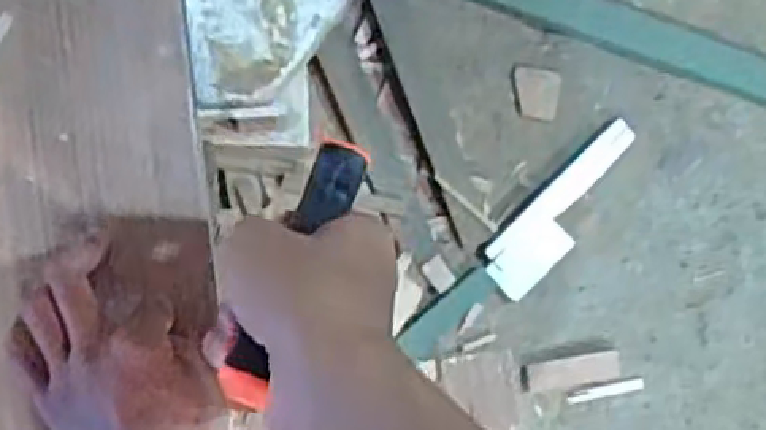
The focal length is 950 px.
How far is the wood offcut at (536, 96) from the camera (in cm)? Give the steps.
Edges: (536, 67), (536, 120)
True size ≈ 7.3 cm
Size in pixels = 120 - 67 = 53 px
Depth = focal length * true size / size in pixels = 950 * 7.3 / 53 = 130.8 cm
